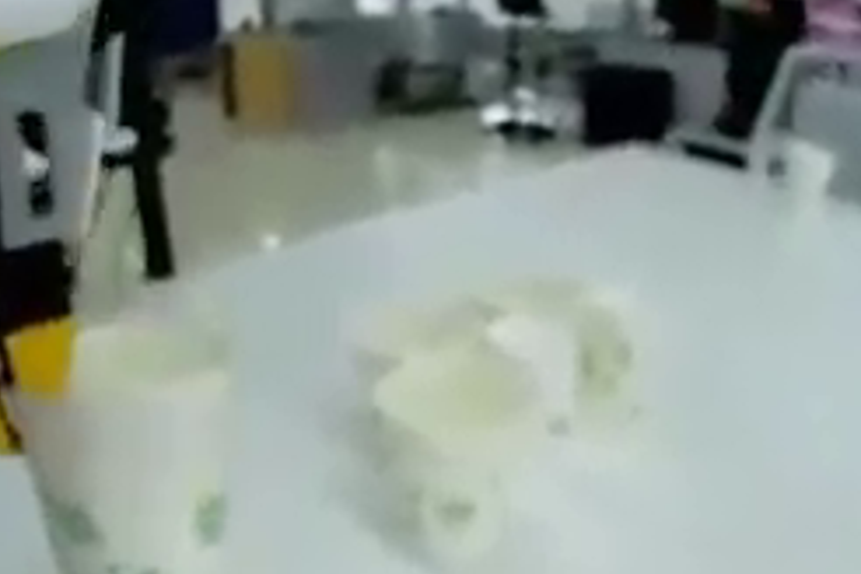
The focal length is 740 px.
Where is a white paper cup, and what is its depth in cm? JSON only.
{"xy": [127, 453], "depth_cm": 18.7}
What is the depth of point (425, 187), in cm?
387.4
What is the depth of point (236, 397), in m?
0.52
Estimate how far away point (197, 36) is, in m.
5.37
